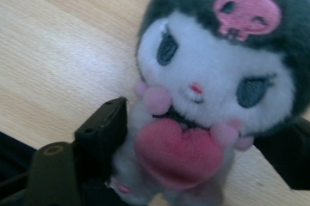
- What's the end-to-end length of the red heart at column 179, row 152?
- 2.7 centimetres
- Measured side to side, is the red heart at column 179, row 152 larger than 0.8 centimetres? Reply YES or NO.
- YES
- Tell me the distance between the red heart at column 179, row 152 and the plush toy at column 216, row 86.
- 2.2 centimetres
